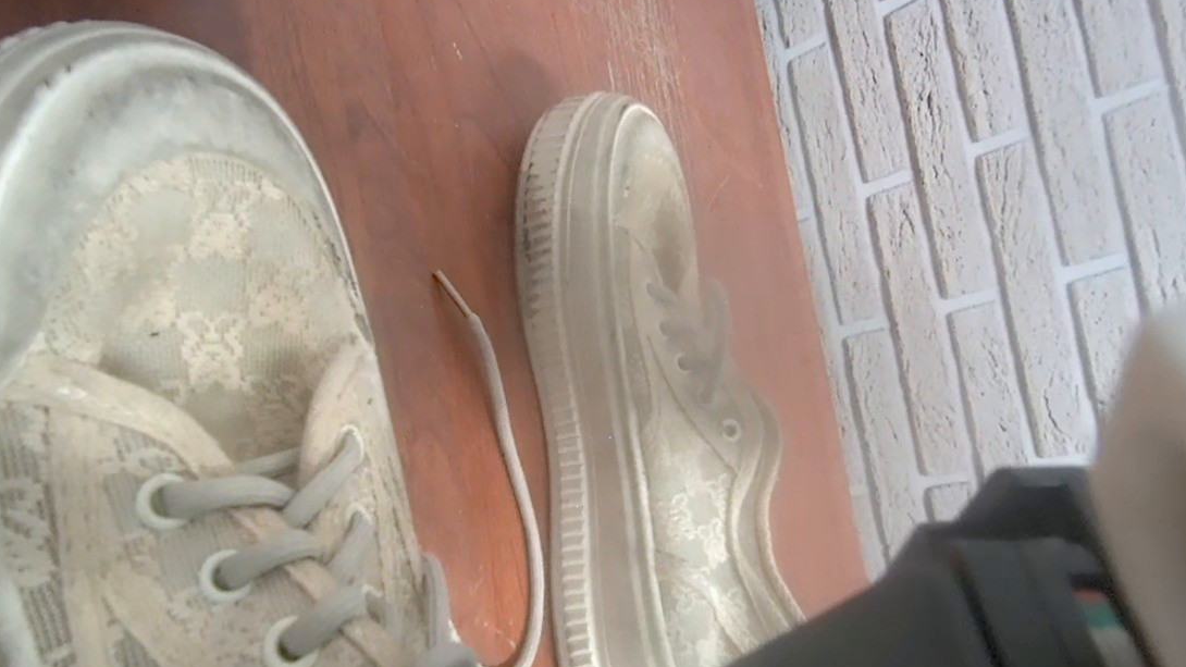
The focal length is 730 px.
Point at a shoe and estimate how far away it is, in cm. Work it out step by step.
Location: (665, 442)
Edge pixels: (544, 414), (754, 392)
Size in the image = √((754 - 544)² + (414 - 392)²) = 211 px
Real size ≈ 8.2 cm
Depth = focal length × real size / size in the image = 730 × 8.2 / 211 = 28.4 cm
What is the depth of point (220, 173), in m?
0.14
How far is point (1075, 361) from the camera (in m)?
0.61
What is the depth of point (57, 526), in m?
0.11
